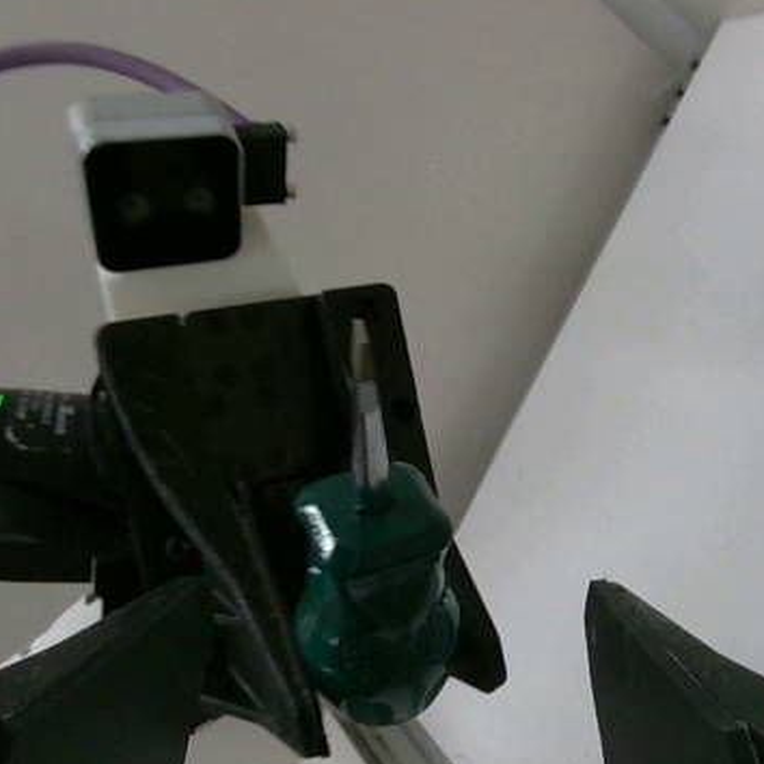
1. Tell me how far into the scene the green-handled screwdriver seen at column 376, row 611 sits, measured from the camera. Measure in meters.
0.15 m
